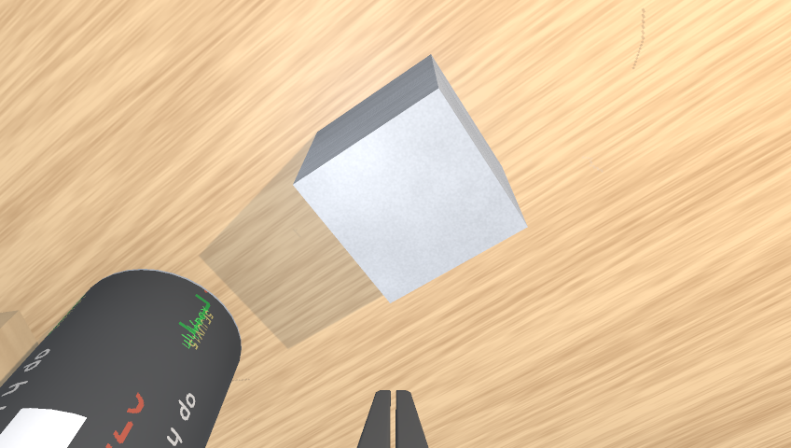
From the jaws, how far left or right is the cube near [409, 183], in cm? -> 0.4 cm to the right or so.
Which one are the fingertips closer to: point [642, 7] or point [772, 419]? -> Closest is point [642, 7].
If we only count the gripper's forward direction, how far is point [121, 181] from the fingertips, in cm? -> Estimated 10.1 cm.
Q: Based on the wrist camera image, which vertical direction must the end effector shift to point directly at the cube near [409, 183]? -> It's up.
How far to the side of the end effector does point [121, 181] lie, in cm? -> Should be 9.8 cm to the left.
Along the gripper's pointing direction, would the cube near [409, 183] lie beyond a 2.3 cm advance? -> Yes
